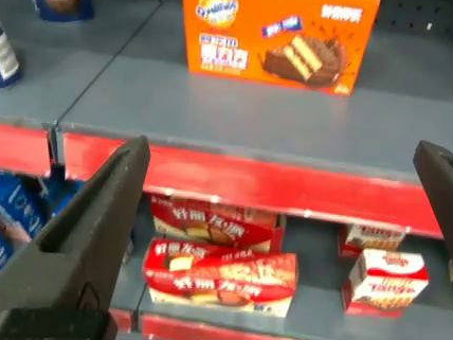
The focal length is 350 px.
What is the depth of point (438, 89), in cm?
40.4
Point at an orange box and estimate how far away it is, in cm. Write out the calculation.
Location: (278, 23)
Edge pixels: (184, 16), (369, 40)
Span in pixels = √((369 - 184)² + (40 - 16)²) = 187 px
Actual span ≈ 17.2 cm
Depth = focal length · actual span / span in pixels = 350 · 17.2 / 187 = 32.2 cm
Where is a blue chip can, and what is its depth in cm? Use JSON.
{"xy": [57, 5], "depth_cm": 41.4}
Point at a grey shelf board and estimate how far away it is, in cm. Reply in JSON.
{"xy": [424, 97], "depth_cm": 38.8}
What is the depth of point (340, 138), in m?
0.319
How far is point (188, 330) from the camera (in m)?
0.587
